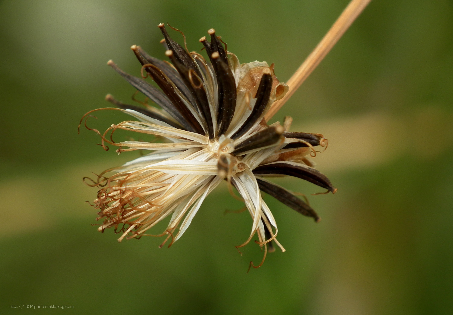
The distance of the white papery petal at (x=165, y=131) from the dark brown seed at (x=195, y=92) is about 0.4 cm.
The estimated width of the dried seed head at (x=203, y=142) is 1.7 cm.
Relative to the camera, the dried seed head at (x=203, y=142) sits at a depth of 2.7 cm.
